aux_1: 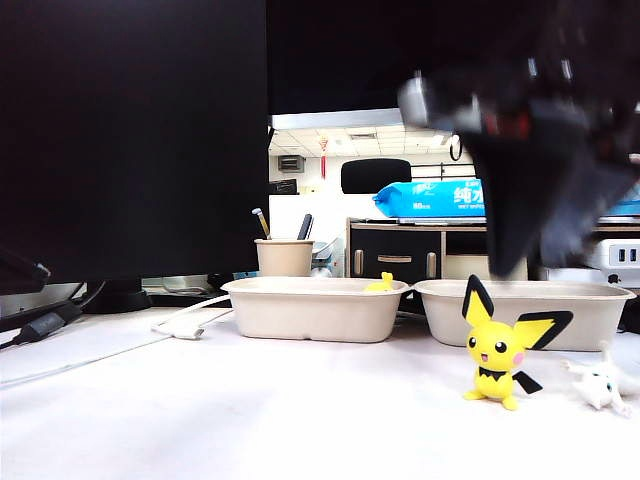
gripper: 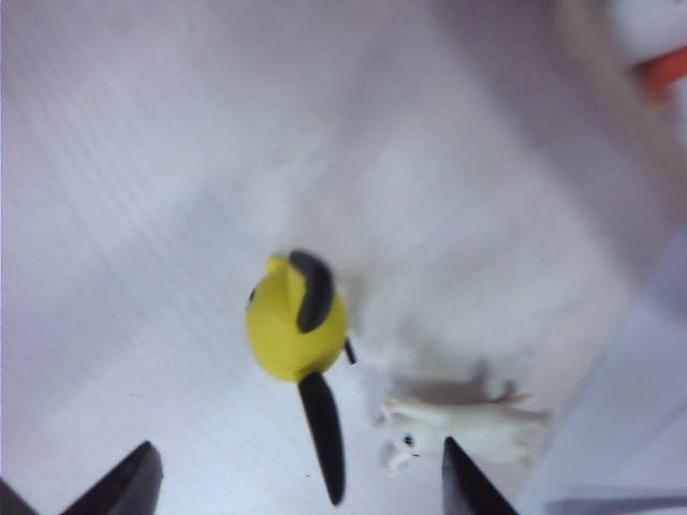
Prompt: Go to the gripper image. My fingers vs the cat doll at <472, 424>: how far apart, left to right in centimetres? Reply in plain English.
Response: Should be 5.4 cm to the right.

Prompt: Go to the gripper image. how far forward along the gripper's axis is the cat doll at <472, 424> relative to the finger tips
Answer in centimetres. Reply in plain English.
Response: The cat doll at <472, 424>: 6.4 cm.

